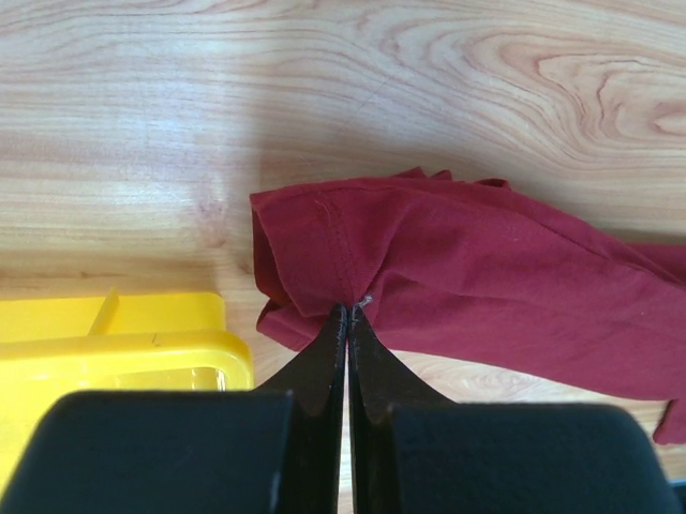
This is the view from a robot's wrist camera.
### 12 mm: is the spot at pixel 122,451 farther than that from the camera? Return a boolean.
True

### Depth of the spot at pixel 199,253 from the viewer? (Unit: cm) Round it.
Approximately 21 cm

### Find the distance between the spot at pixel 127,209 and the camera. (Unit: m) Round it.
Approximately 0.19 m

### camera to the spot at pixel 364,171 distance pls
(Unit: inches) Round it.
Approximately 8 in

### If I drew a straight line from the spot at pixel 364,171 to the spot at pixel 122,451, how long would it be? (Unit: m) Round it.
Approximately 0.19 m

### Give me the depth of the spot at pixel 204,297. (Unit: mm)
Approximately 215 mm

